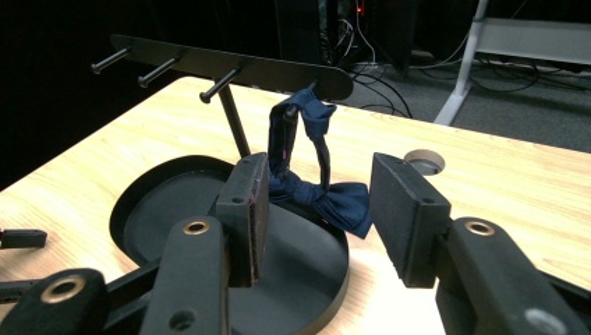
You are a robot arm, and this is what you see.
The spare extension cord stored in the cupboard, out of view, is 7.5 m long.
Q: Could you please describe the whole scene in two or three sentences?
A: A black stand with a row of pegs and a rounded tray-like base sits on a light wooden table, with a dark blue bow tie hanging from it. The dark jaws of a gripper reach in from the bottom of the picture. Behind the table, cables lie on a grey floor.
Q: Camera distance of the spot at (531,131), in inches? Answer in JSON.
A: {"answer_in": 51.2}
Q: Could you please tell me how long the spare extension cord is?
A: It is 7.5 m long.
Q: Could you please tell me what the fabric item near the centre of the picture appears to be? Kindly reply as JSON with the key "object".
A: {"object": "dark blue bow tie"}
Q: Is the oval tray at (138,210) less than 30 in away from where the picture was taken? Answer in JSON.
A: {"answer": true}
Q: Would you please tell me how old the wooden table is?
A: I'm sorry, but I can't tell the table's age from a photo.
